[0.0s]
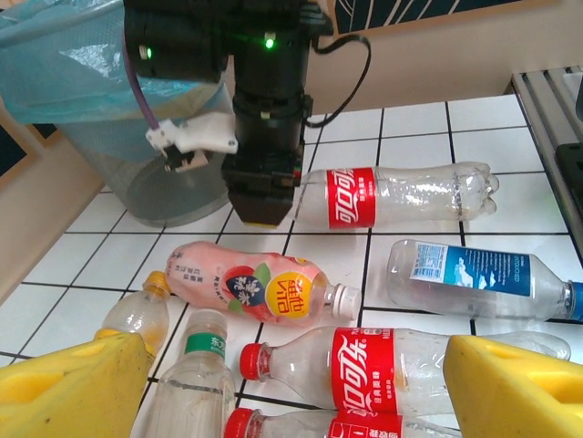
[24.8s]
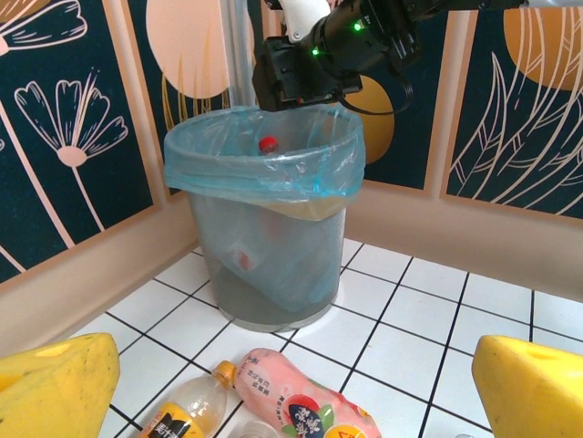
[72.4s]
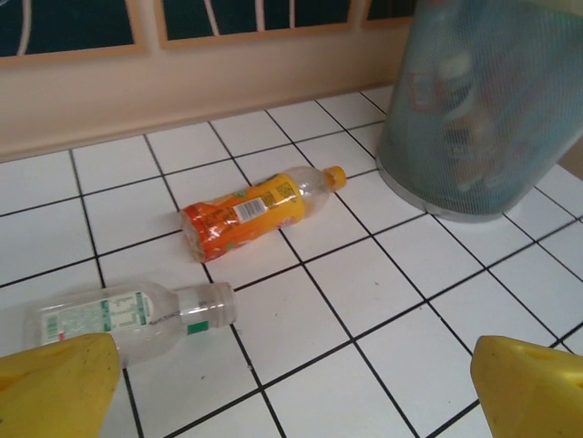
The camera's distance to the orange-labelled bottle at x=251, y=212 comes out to 37.7 centimetres.
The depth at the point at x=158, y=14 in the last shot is 46.8 centimetres.
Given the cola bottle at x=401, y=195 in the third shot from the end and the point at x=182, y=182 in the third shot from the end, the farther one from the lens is the point at x=182, y=182 in the third shot from the end.
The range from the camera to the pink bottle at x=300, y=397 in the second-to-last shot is 38.2 centimetres.
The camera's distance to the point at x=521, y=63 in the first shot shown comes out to 58.0 centimetres.
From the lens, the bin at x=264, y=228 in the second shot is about 44.6 centimetres away.
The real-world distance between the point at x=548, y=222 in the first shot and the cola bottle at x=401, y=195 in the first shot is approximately 16.7 centimetres.
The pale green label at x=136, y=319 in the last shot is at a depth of 28.3 centimetres.
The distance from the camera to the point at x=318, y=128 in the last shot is 58.9 centimetres.
